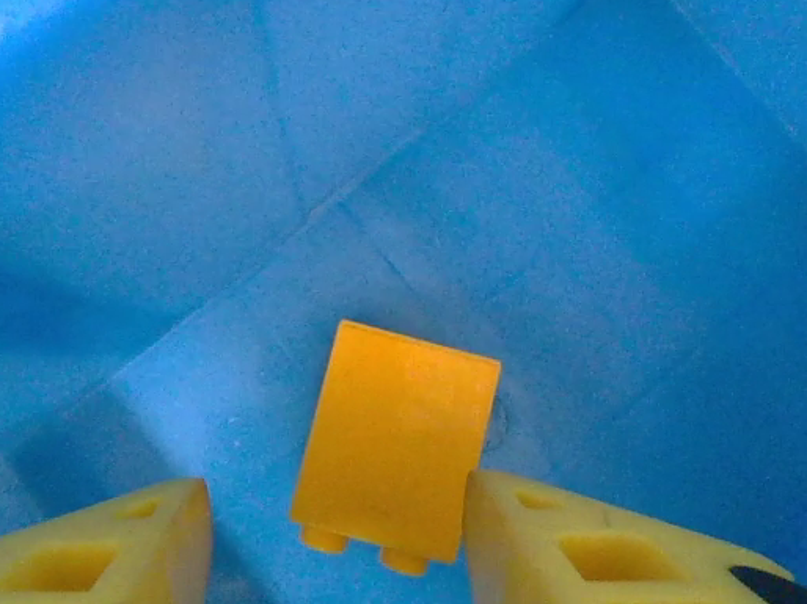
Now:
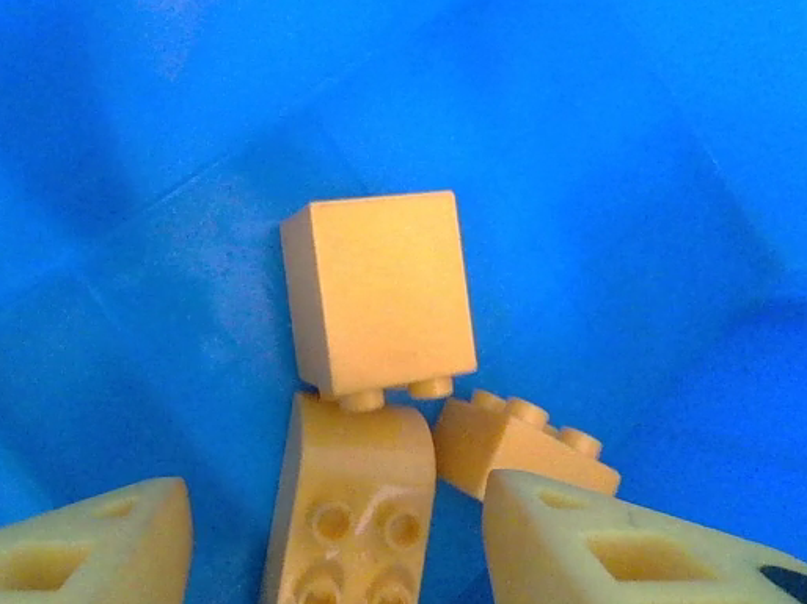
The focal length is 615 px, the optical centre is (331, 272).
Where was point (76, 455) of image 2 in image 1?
hidden
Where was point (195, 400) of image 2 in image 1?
[238, 505]
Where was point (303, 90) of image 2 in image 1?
[336, 185]
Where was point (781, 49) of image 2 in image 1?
out of view
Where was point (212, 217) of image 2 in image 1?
[250, 321]
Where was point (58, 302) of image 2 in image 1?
[110, 410]
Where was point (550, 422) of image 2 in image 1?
hidden
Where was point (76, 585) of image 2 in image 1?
on the gripper
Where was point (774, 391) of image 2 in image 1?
out of view
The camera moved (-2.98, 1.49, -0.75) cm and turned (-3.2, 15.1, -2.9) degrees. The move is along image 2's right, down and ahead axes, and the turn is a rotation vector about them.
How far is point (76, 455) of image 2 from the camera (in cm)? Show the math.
Match in image 1: hidden, so can't triangulate
Depth: about 13.6 cm
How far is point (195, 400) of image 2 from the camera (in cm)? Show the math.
Match in image 1: (238, 505)
Lens distortion: small
With the camera's turn undone = (238, 505) rotated by (3.2, -15.1, 2.9) degrees = (53, 474)
Shift in x = 53 - 195 = -142 px
Pixels from centre = 53 - 331 = -278 px
Depth = (focal length * move right - pixels from centre * move ahead) / shift = (615 * (-2.98) - (-278) * (-0.75)) / (-142) = (-1832.7 - 208.5) / (-142) = -2041.2 / (-142) = 14.4 cm
